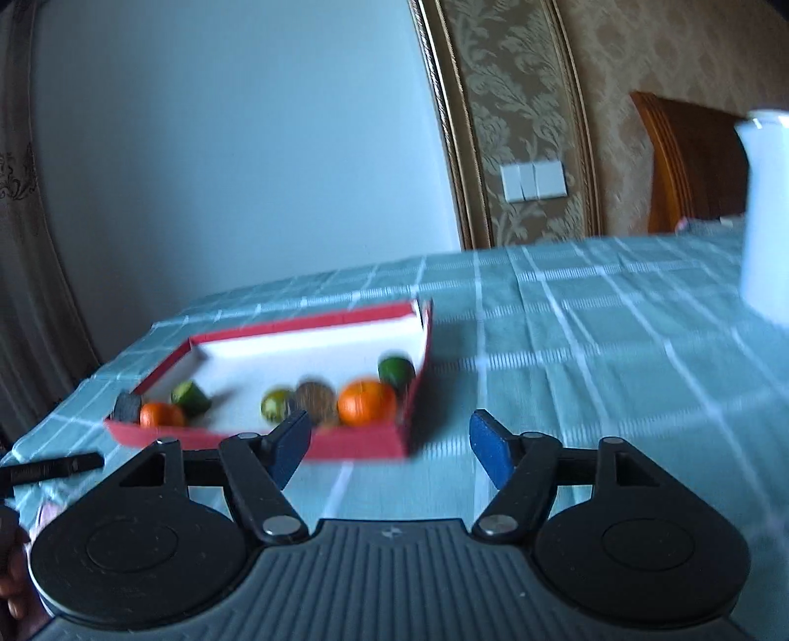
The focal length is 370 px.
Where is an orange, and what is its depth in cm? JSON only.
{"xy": [365, 401], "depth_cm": 25.6}
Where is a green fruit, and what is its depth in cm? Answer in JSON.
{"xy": [277, 404], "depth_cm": 27.9}
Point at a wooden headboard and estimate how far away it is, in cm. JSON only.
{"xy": [686, 159], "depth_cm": 73.5}
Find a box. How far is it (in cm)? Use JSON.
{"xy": [239, 364], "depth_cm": 41.5}
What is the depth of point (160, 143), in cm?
77.7
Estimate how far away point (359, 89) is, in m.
0.775
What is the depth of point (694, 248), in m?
0.467
